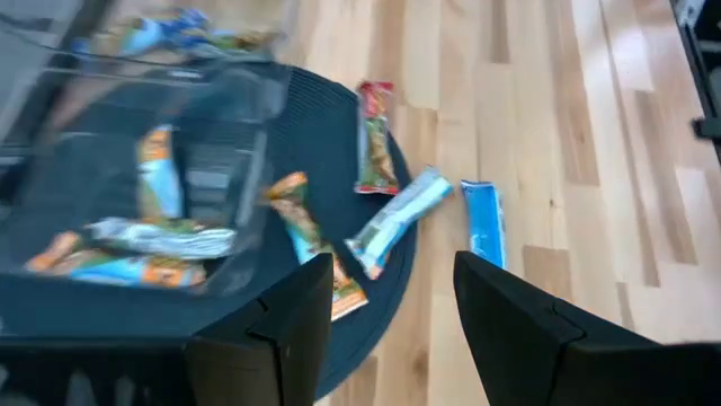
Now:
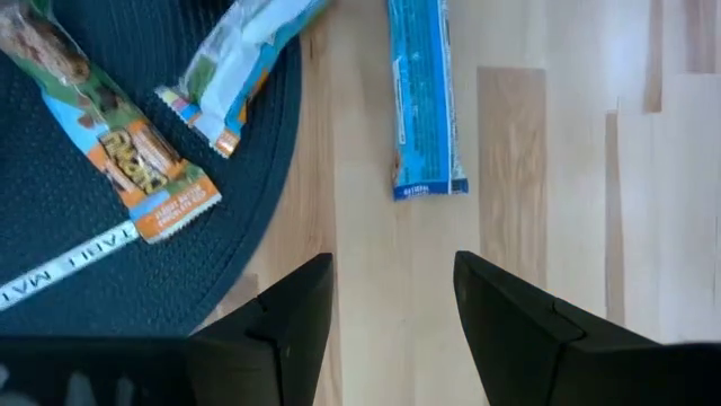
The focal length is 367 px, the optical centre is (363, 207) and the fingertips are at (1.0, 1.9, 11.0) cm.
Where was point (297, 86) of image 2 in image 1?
[414, 246]
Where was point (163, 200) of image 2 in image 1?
[339, 297]
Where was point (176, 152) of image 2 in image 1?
[348, 273]
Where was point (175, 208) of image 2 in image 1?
[343, 303]
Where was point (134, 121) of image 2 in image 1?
[333, 254]
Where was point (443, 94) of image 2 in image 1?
[500, 258]
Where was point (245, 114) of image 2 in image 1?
[387, 257]
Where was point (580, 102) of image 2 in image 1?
[596, 273]
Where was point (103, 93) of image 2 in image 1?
[321, 238]
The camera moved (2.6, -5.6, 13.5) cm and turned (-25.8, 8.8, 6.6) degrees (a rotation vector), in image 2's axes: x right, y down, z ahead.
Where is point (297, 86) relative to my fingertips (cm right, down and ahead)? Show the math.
In image 1: (414, 246)
Lens distortion: small
With the camera's turn undone = (414, 246) rotated by (25.8, -8.8, -6.6) degrees = (352, 73)
Shift in x = 352 - 297 = 55 px
Pixels from centre = 352 - 363 = -11 px
Depth = (focal length * move right - pixels from centre * move ahead) / shift = (367 * 2.6 - (-11) * 13.5) / 55 = (954.2 - (-148.5)) / 55 = 1102.7 / 55 = 20.0 cm
Right of the camera = (x - centre x) * depth / focal length = (297 - 363) * 20.0 / 367 = -3.6 cm
Down from the camera = (y - centre y) * depth / focal length = (86 - 207) * 20.0 / 367 = -6.6 cm
Offset = (right, down, depth) - fingertips = (-3.6, -6.6, 20.0) - (1.0, 1.9, 11.0) = (-4.6, -8.5, 9.0) cm
Between the fingers? no
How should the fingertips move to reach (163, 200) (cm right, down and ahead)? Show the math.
In image 1: (339, 297)
Lens distortion: small
With the camera's turn undone = (339, 297) rotated by (25.8, -8.8, -6.6) degrees = (282, 135)
Shift in x = 282 - 163 = 119 px
Pixels from centre = 282 - 363 = -81 px
Depth = (focal length * move right - pixels from centre * move ahead) / shift = (367 * 2.6 - (-81) * 13.5) / 119 = (954.2 - (-1093.5)) / 119 = 2047.7 / 119 = 17.2 cm
Right of the camera = (x - centre x) * depth / focal length = (163 - 363) * 17.2 / 367 = -9.4 cm
Down from the camera = (y - centre y) * depth / focal length = (200 - 207) * 17.2 / 367 = -0.3 cm
Offset = (right, down, depth) - fingertips = (-9.4, -0.3, 17.2) - (1.0, 1.9, 11.0) = (-10.4, -2.2, 6.2) cm
Between the fingers? no
